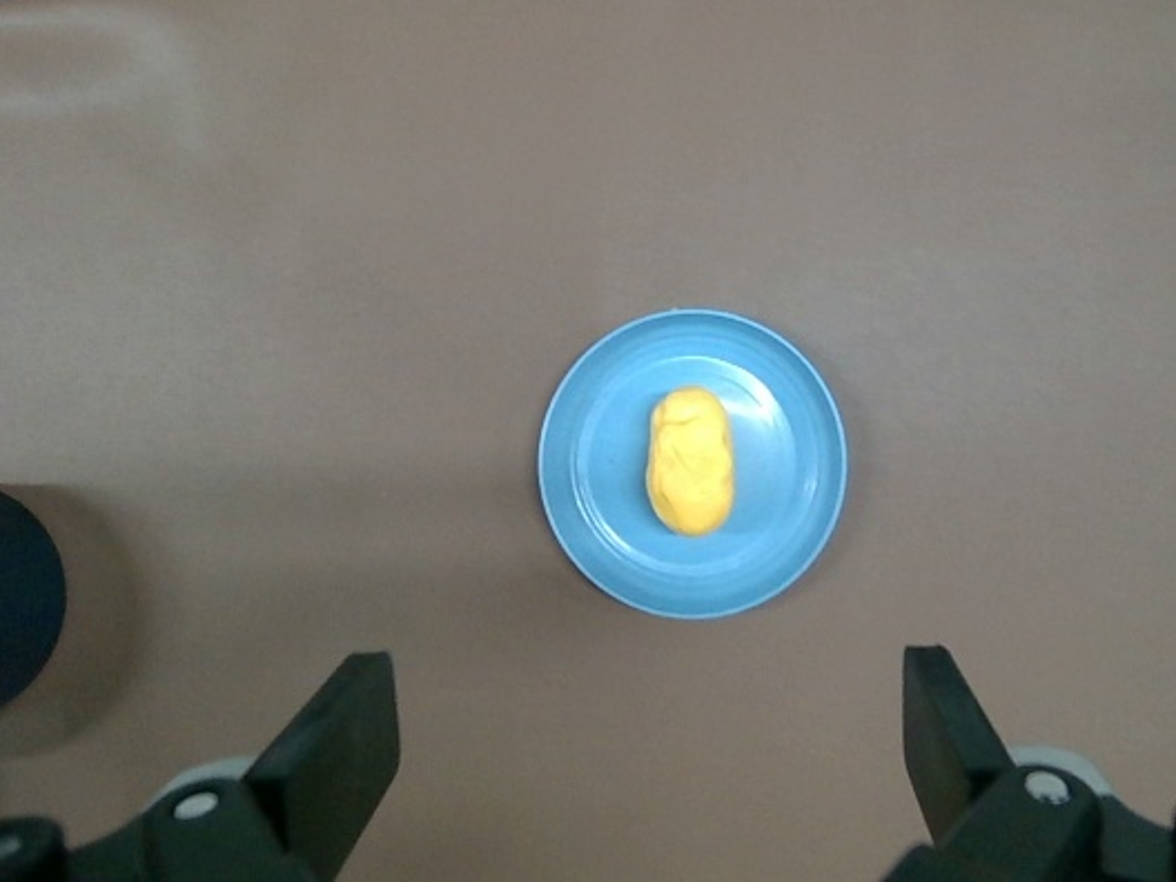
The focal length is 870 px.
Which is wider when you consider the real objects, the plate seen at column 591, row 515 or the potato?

plate

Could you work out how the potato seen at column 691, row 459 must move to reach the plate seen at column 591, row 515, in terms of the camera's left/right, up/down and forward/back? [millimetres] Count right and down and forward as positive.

[-66, 42, 47]

